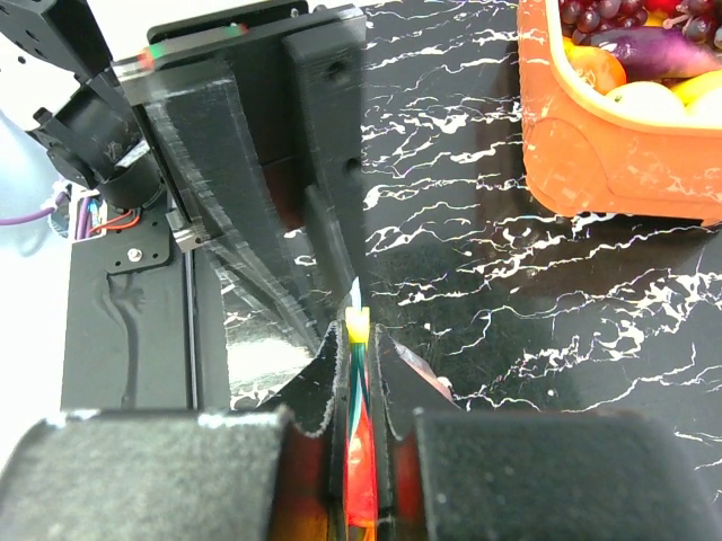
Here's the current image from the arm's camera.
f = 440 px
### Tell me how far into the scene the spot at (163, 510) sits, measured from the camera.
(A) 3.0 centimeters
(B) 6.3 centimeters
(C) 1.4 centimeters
A

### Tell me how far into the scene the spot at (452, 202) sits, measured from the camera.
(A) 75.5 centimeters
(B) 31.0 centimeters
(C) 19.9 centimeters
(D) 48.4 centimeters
D

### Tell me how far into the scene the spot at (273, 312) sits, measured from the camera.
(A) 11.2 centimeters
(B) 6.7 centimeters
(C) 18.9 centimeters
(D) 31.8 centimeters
C

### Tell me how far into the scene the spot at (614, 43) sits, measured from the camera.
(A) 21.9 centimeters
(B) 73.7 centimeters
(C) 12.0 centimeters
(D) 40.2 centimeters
D

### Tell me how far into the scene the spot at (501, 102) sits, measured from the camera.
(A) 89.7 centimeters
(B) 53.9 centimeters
B

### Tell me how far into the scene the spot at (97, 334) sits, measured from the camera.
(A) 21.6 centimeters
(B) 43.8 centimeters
B

